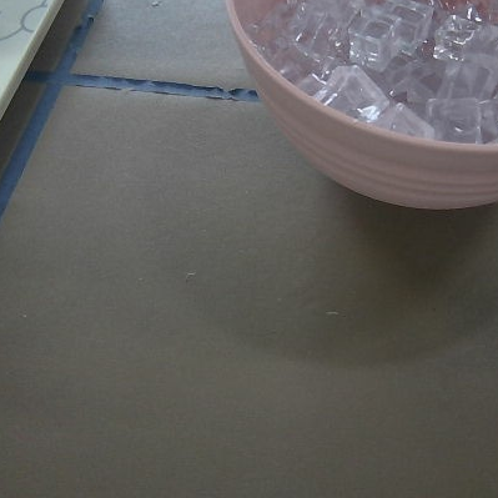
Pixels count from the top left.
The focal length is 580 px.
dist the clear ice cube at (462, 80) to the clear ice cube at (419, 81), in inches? About 0.8 in.
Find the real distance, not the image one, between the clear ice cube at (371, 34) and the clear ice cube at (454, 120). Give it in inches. About 2.8 in.
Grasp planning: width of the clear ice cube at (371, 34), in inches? About 0.9 in.
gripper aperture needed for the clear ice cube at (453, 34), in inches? About 0.7 in.
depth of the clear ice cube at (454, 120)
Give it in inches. About 10.1 in.
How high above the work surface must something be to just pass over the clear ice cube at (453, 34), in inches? About 2.5 in.
